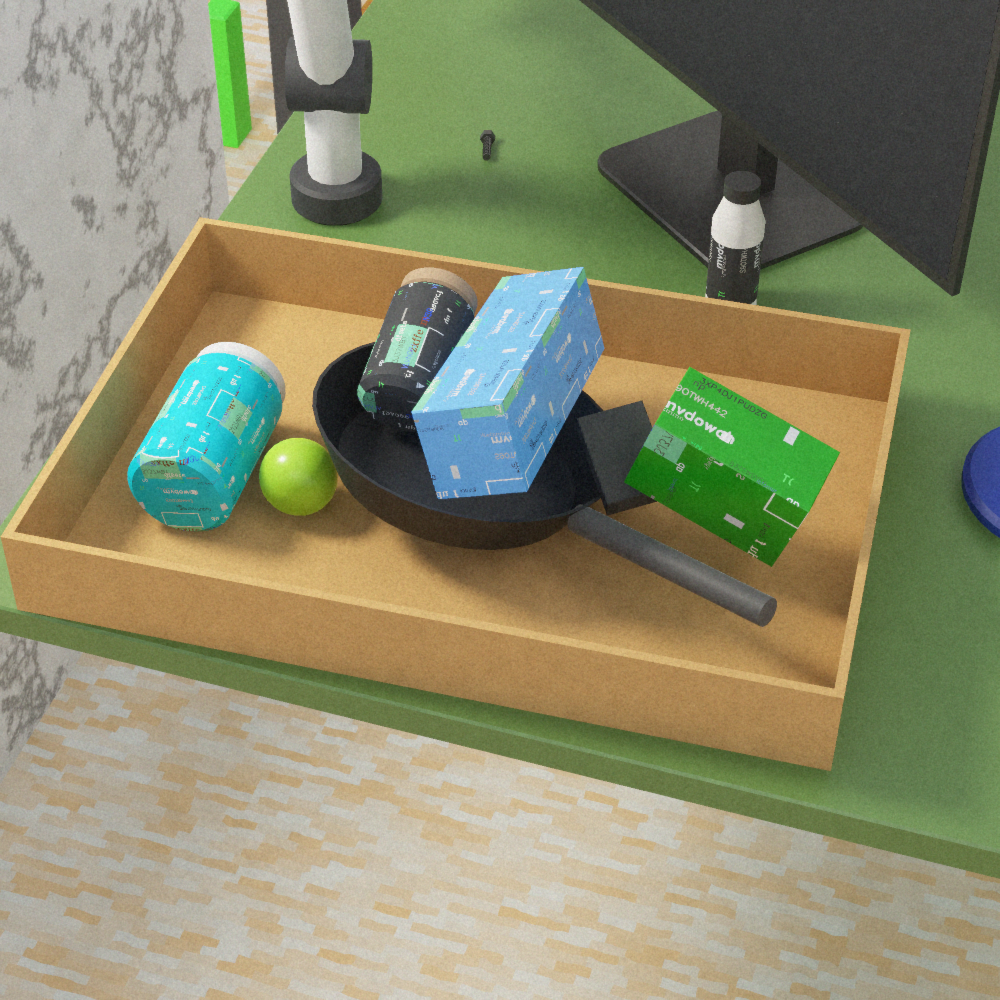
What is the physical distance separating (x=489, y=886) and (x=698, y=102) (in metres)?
0.928

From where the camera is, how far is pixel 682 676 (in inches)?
53.96

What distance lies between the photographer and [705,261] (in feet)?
5.921

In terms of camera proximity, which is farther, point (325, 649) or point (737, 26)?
point (737, 26)

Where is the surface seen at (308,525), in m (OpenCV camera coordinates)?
(-0.147, 0.020, 1.566)

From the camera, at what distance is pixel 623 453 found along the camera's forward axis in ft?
4.970

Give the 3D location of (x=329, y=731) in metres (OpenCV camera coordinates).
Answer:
(-0.210, 0.285, 2.522)

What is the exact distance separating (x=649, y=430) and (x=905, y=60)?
1.187 feet

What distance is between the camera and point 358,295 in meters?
1.740

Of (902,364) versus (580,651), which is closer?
(580,651)

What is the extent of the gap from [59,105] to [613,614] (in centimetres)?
106.5

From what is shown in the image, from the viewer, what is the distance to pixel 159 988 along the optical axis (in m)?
2.254

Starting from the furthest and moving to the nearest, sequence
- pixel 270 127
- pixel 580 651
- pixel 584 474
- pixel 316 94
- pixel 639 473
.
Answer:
pixel 270 127 > pixel 316 94 > pixel 584 474 > pixel 639 473 > pixel 580 651

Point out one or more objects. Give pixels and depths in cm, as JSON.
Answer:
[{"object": "box", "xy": [615, 452], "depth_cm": 151.6}, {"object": "bottle", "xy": [736, 241], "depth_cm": 169.6}]

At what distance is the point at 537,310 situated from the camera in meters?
1.536

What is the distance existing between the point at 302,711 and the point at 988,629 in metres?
1.224

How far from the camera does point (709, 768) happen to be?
1.398m

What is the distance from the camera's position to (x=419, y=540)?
155.5 cm
